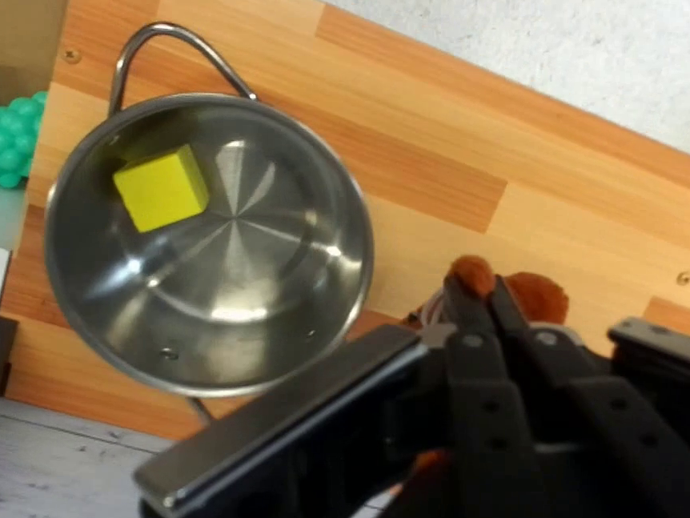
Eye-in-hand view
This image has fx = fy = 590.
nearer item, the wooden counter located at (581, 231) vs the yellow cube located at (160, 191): the yellow cube
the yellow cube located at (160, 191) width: 37 millimeters
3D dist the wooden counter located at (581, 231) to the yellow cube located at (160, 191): 215 millimeters
